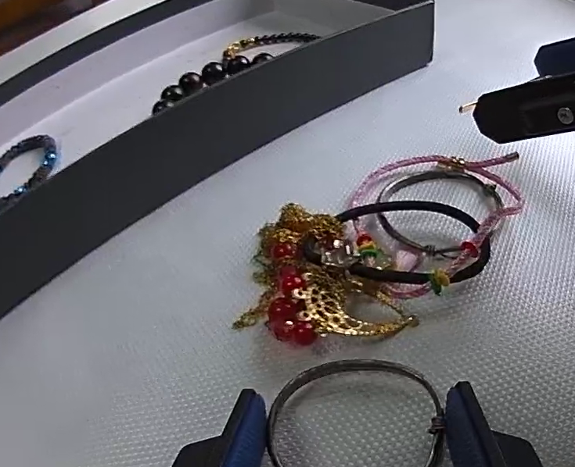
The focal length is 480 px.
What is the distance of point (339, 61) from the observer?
222 millimetres

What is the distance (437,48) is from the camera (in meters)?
0.281

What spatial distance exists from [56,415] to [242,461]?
8.7 centimetres

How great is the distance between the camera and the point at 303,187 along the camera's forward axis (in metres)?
0.200

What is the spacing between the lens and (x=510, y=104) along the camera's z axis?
0.141 metres

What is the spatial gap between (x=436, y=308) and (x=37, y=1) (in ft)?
3.992

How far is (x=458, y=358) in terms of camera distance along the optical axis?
0.435 feet

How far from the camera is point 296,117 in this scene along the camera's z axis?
0.747ft

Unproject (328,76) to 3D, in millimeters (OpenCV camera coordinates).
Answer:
(18, -77, 225)

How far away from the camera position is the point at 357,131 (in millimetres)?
224

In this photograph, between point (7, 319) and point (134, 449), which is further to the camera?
point (7, 319)

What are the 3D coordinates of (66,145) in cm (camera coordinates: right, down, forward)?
(-13.2, -5.4, 26.3)

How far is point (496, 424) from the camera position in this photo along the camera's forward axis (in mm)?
115

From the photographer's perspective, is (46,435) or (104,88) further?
(104,88)

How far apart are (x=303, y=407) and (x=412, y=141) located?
5.21 inches

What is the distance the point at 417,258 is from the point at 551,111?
67 mm

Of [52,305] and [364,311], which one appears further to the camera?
[52,305]
